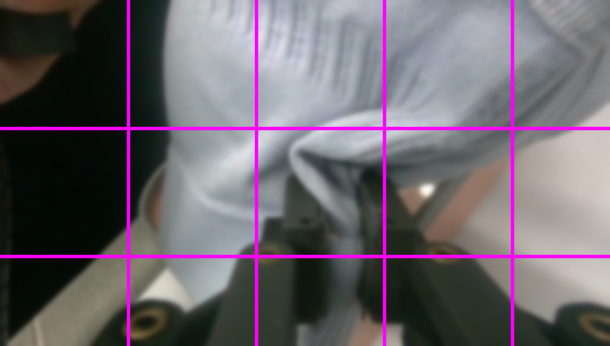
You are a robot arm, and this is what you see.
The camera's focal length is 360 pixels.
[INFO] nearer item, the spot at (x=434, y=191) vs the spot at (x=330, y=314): The spot at (x=330, y=314).
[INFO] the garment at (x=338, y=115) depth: 9.6 cm.
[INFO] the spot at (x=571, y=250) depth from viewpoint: 21.4 cm.
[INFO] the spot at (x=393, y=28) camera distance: 8.7 cm.
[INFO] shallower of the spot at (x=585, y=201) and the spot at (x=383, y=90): The spot at (x=383, y=90).
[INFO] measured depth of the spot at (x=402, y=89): 9.3 cm.
